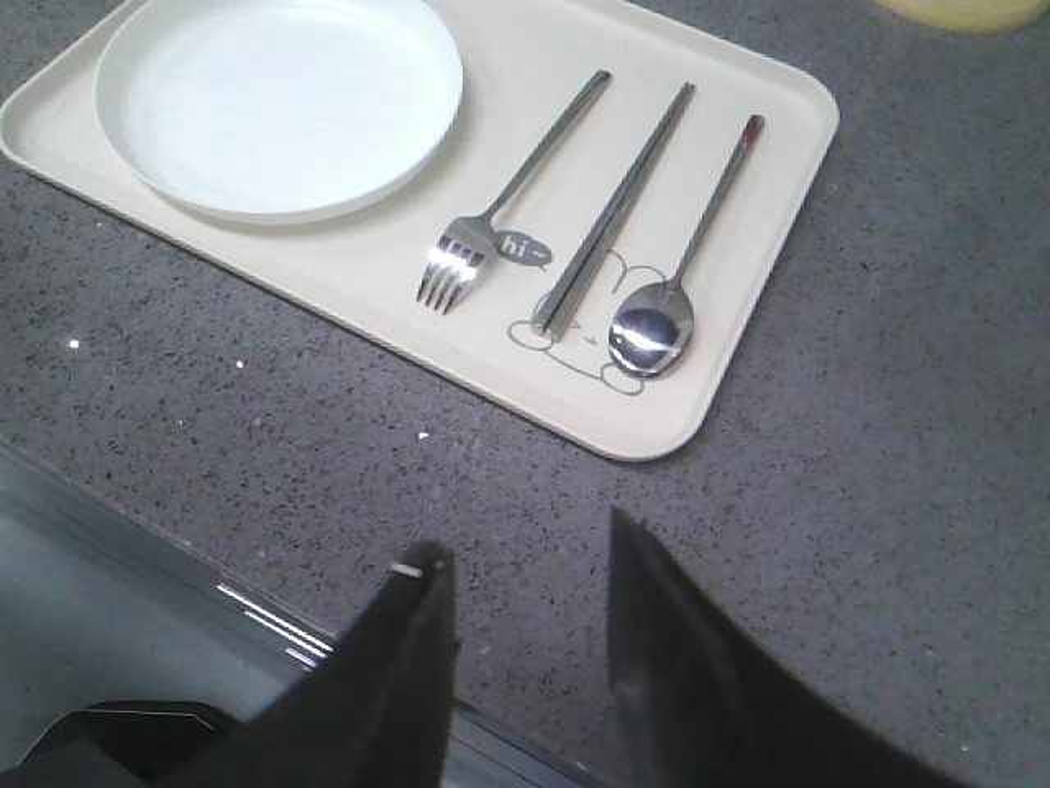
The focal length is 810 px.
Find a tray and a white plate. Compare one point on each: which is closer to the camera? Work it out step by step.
Tray: at (351, 270), depth ≈ 38.2 cm
White plate: at (256, 110), depth ≈ 42.3 cm
Depths: 38.2 < 42.3
Answer: tray
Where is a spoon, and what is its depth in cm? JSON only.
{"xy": [650, 332], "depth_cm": 36.9}
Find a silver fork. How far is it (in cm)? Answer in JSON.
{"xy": [465, 245], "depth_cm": 37.8}
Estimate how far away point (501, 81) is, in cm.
44.9
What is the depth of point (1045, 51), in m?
0.501
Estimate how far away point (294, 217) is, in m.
0.377
